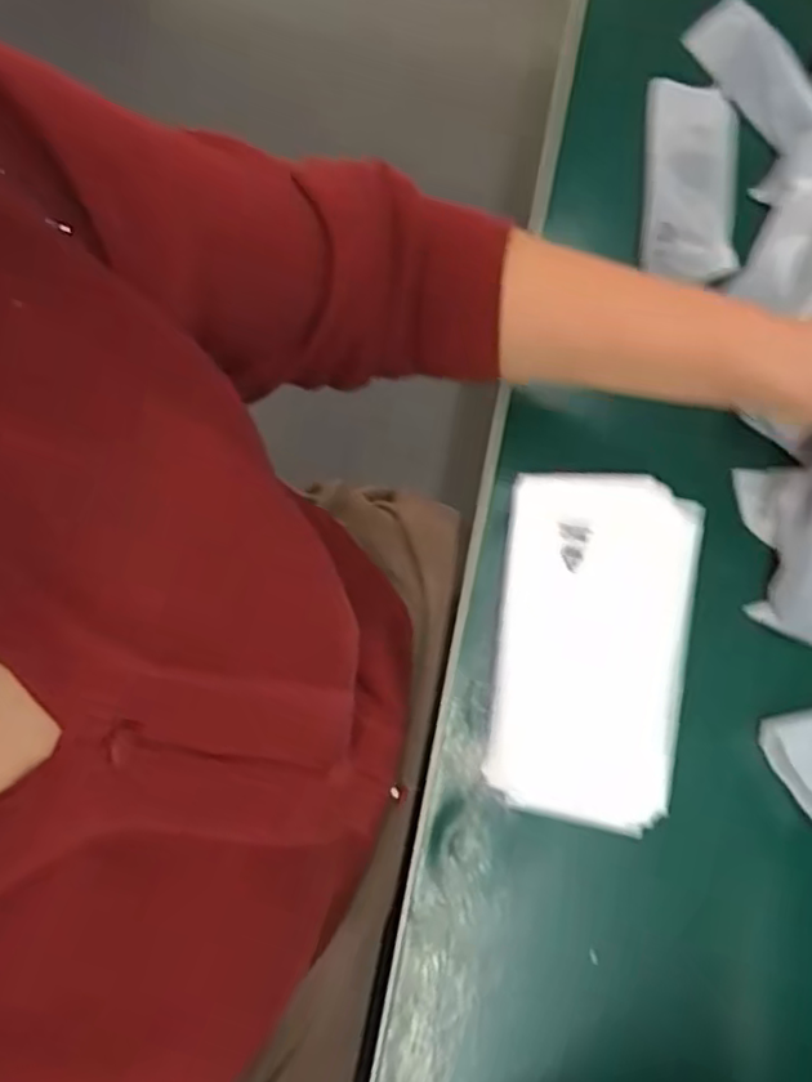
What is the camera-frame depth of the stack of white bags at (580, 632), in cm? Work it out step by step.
Edge pixels: (612, 475), (569, 821)
Real size across the view ≈ 18.4 cm
Size in the image = √((612 − 569)² + (821 − 475)²) = 349 px
Focal length ≈ 820 px
Distance = focal length × real size / size in the image = 820 × 18.4 / 349 = 43.2 cm
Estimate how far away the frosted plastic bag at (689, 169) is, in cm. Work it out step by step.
Edge pixels: (689, 85), (689, 282)
Real size across the view ≈ 11.9 cm
Size in the image = 282 − 85 = 197 px
Distance = focal length × real size / size in the image = 820 × 11.9 / 197 = 49.5 cm
